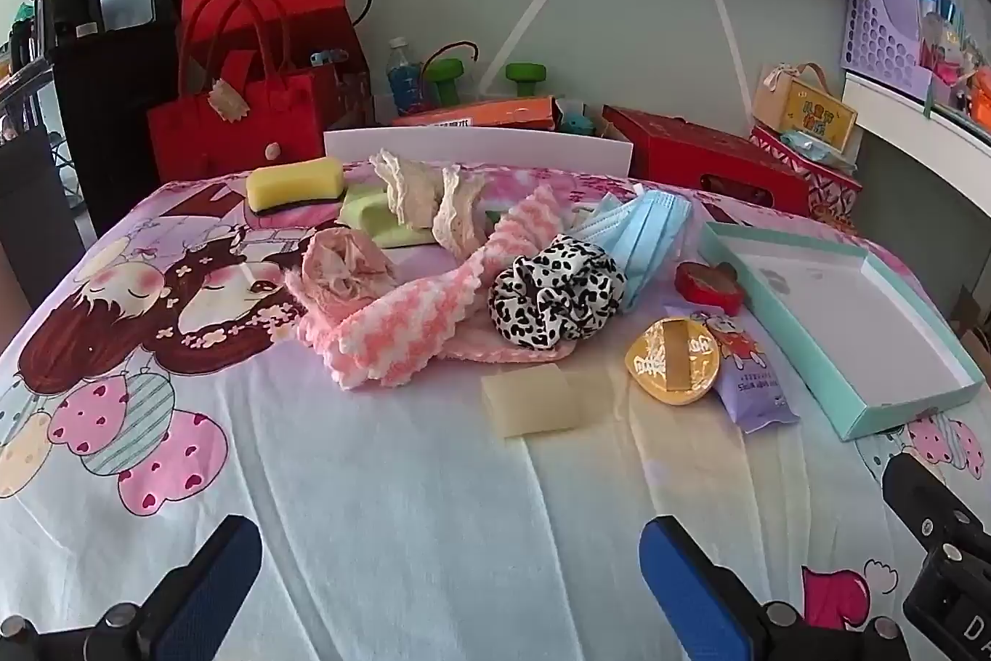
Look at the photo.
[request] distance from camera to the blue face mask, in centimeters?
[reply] 25
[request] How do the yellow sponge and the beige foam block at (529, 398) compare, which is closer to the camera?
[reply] beige foam block
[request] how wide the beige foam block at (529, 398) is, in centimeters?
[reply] 4
